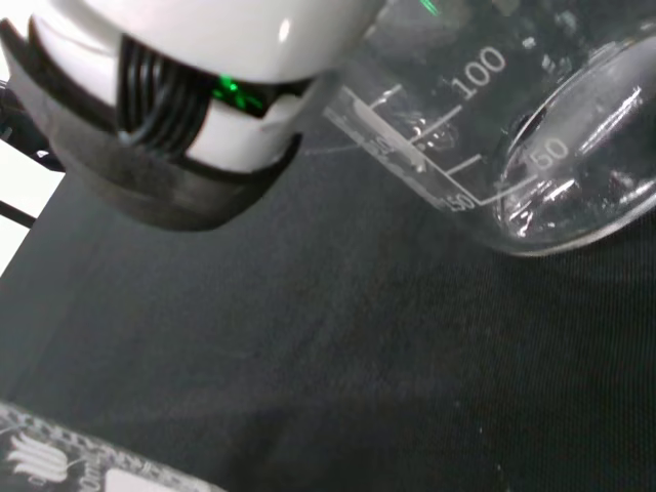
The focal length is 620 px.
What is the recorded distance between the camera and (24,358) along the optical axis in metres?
0.38

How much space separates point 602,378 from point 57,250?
0.44 meters

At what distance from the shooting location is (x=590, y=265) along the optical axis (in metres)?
0.12

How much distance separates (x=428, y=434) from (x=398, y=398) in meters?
0.01

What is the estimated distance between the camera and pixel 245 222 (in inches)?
9.91

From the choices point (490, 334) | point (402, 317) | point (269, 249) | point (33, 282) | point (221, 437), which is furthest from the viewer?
point (33, 282)

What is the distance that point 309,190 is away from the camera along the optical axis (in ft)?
0.74

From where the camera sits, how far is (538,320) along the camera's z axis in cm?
12.3

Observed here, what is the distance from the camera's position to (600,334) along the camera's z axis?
11.2 cm

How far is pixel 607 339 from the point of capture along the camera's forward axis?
11.1cm

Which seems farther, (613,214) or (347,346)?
(347,346)

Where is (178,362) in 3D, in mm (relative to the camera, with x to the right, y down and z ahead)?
(-55, 41, 225)

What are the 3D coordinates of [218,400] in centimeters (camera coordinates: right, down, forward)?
(-3.4, 4.7, 19.2)

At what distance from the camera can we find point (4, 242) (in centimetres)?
102.0

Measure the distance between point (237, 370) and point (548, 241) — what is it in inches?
4.15

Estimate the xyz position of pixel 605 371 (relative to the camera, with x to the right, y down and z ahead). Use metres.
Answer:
(0.047, 0.021, 0.108)

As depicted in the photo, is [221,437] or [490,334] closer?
[490,334]

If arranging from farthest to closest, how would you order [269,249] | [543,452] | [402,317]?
[269,249] > [402,317] > [543,452]

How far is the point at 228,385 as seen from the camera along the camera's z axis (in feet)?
0.63

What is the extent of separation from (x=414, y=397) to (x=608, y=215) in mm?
54

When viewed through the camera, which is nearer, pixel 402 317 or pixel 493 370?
pixel 493 370

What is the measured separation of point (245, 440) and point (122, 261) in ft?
0.65

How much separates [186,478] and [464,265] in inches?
3.08
